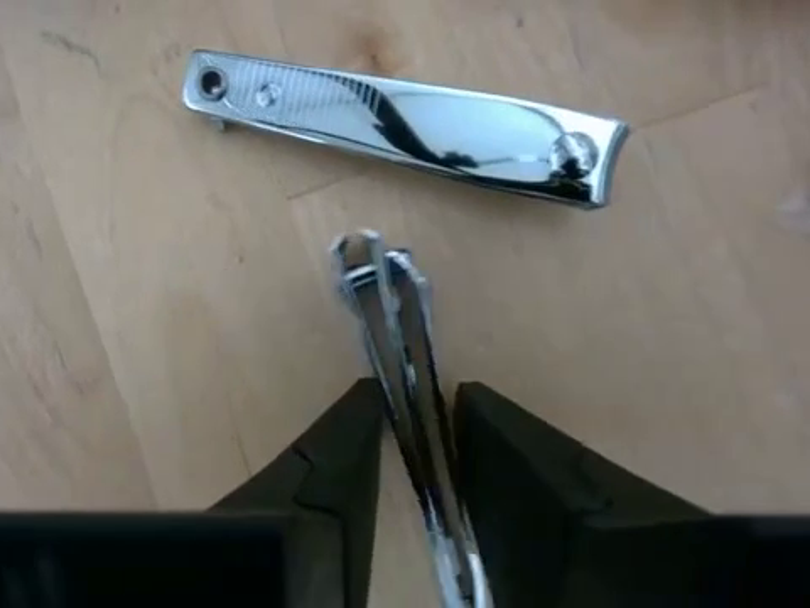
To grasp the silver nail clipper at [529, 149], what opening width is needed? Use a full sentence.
The physical width of the silver nail clipper at [529, 149] comes out to 12 millimetres.
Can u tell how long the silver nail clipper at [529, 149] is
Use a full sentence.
Measured along its longest side, the silver nail clipper at [529, 149] is about 71 millimetres.
